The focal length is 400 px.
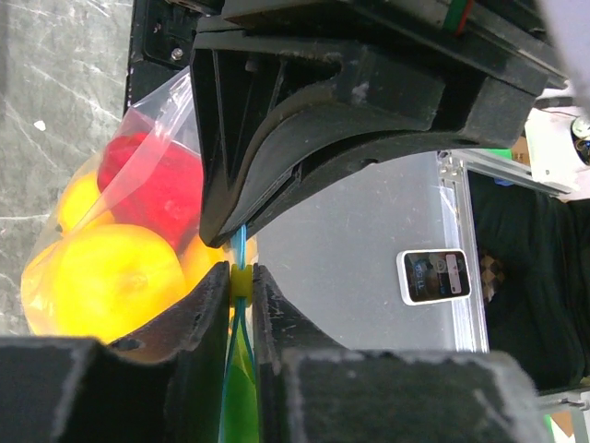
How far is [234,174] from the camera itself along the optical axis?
13.7 cm

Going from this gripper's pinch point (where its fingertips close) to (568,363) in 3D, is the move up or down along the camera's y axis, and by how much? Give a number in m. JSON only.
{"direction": "down", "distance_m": 0.265}

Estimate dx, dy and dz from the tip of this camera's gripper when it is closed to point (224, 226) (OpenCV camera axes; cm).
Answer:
(-0.7, -1.6, 0.1)

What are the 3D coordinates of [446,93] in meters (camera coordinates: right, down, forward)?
(0.032, -0.027, 0.089)

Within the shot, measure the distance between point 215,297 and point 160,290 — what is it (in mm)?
97

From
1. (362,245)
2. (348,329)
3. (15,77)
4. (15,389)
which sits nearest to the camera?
(15,389)

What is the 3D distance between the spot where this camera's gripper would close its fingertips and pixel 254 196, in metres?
0.031

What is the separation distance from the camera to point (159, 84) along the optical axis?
42.1cm

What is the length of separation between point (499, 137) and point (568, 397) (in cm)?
85.3

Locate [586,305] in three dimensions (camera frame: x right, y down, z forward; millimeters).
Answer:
(602, 175, 875)

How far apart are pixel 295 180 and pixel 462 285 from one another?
1.921 feet

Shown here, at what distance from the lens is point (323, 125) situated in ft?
0.307

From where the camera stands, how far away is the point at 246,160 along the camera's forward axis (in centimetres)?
12.0

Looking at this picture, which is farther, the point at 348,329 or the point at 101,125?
the point at 348,329

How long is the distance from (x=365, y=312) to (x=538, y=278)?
1.870 ft

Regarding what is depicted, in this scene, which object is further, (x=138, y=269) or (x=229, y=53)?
(x=138, y=269)

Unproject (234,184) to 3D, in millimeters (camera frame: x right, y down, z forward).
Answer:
(-21, -13, 137)

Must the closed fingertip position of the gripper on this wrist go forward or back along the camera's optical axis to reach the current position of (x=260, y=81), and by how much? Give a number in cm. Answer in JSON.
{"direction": "back", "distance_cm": 2.3}

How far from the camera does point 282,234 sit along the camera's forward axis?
0.475m

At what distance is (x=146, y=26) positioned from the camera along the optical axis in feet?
1.369

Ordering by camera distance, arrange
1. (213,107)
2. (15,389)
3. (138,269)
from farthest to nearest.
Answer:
(138,269) → (213,107) → (15,389)

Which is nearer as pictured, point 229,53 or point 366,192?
point 229,53

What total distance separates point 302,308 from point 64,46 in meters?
0.376

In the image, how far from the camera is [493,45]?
8.2 centimetres

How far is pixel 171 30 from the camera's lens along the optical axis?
17.06 inches

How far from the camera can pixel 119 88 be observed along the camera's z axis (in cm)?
39.6

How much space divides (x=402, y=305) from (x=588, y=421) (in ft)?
1.652
